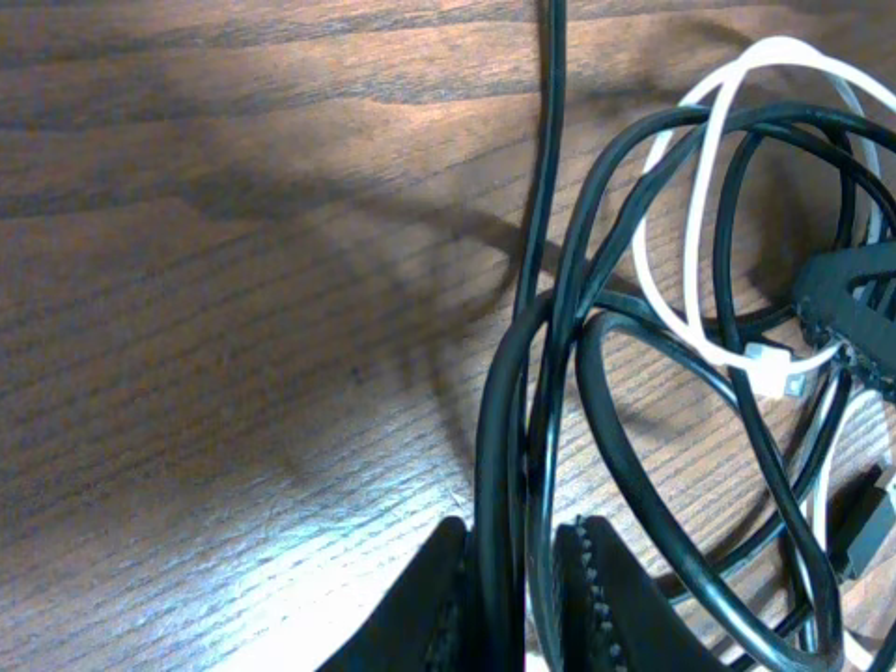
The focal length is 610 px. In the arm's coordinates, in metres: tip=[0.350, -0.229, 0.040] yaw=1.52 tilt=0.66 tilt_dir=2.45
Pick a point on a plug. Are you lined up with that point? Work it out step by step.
Plug: pixel (865, 529)
Spot straight below the gripper: (432, 493)
Gap right in the image ≈ 0.138 m
Gap up in the image ≈ -0.020 m
Image right, in the arm's axes = (cos(yaw), sin(yaw)) = (cos(1.52), sin(1.52)) = (0.051, 0.999)
Image up, in the arm's axes = (-sin(yaw), cos(yaw)) = (-0.999, 0.051)
Move = gap right · image right + gap up · image up = 0.138 · (0.051, 0.999) + (-0.020) · (-0.999, 0.051) = (0.027, 0.137) m
Target = tip + move = (0.350, -0.229) + (0.027, 0.137) = (0.377, -0.092) m
Distance to move = √(0.027² + 0.137²) = 0.140 m
Lined up (within 0.02 m)? 0.140 ≥ 0.02, so no
